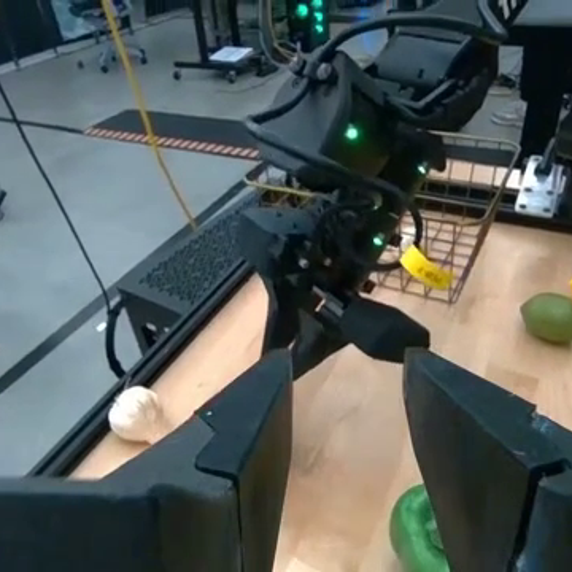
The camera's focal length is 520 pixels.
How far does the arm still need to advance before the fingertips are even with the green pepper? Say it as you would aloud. fourteen centimetres
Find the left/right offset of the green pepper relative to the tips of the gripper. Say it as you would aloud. right: six centimetres
